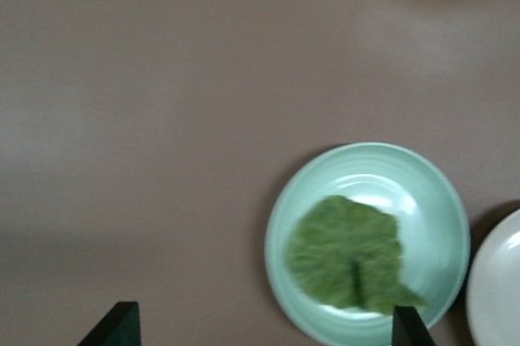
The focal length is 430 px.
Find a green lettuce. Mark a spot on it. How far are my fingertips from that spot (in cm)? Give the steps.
Where the fingertips would meet: at (267, 325), depth ≈ 16.4 cm
Green lettuce: at (343, 255), depth ≈ 42.2 cm
Ahead = object depth - fingertip depth = 42.2 - 16.4 = 25.8 cm
Right of the fingertips ≈ 5.9 cm
Down from the fingertips ≈ 2.8 cm
Distance = √(ahead² + right² + down²) = √(25.8² + 5.9² + 2.8²) = 26.6 cm
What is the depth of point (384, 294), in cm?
42.3
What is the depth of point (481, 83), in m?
0.460
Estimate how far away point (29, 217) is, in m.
0.381
